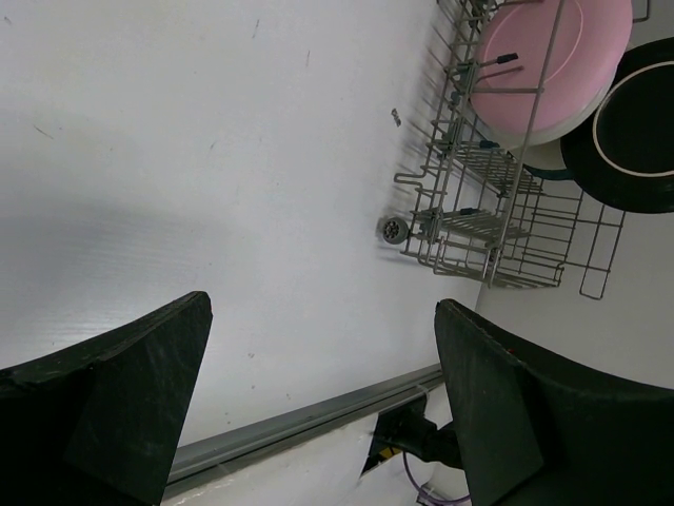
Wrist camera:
what depth is the rack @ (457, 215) at
51.5 centimetres

how far sideways is the rack from the tool tip
15.4 centimetres right

